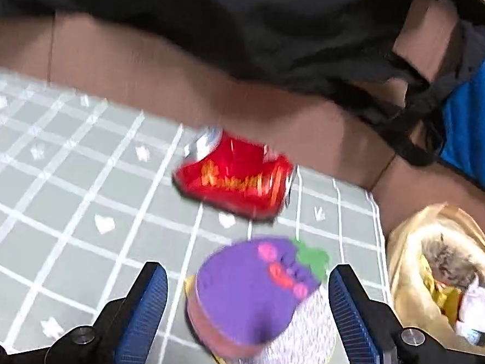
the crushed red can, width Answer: ~9.5 centimetres
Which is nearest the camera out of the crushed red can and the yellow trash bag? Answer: The crushed red can
